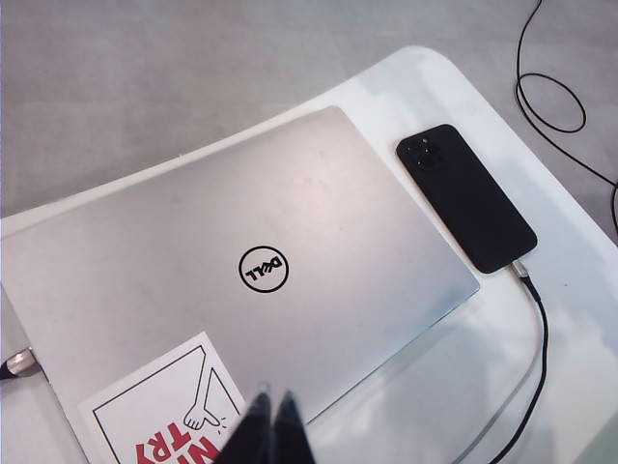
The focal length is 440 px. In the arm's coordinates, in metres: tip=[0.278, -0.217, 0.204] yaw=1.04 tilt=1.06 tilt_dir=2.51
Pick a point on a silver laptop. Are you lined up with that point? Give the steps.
Silver laptop: at (282, 246)
Spot straight below the gripper: below the picture
Offset right in the picture ~ 0.020 m
Offset up in the picture ~ 0.163 m
Picture right, in the arm's axes = (cos(yaw), sin(yaw)) = (cos(1.04), sin(1.04)) = (0.506, 0.862)
Picture up, in the arm's axes = (-sin(yaw), cos(yaw)) = (-0.862, 0.506)
Move = offset right * picture right + offset up * picture up = 0.020 * (0.506, 0.862) + 0.163 * (-0.862, 0.506) = (-0.130, 0.100) m
Target = tip + move = (0.278, -0.217) + (-0.130, 0.100) = (0.148, -0.117) m
Distance to move = sqrt((-0.130)**2 + 0.100**2) = 0.164 m
Lined up (within 0.02 m)? 0.164 >= 0.02, so no
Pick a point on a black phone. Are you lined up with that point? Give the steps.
Black phone: at (479, 215)
Spot straight below the gripper: below the picture
Offset right in the picture ~ 0.214 m
Offset up in the picture ~ 0.228 m
Picture right, in the arm's axes = (cos(yaw), sin(yaw)) = (cos(1.04), sin(1.04)) = (0.506, 0.862)
Picture up, in the arm's axes = (-sin(yaw), cos(yaw)) = (-0.862, 0.506)
Move = offset right * picture right + offset up * picture up = 0.214 * (0.506, 0.862) + 0.228 * (-0.862, 0.506) = (-0.088, 0.300) m
Target = tip + move = (0.278, -0.217) + (-0.088, 0.300) = (0.190, 0.083) m
Distance to move = sqrt((-0.088)**2 + 0.300**2) = 0.313 m
Lined up (within 0.02 m)? 0.313 >= 0.02, so no
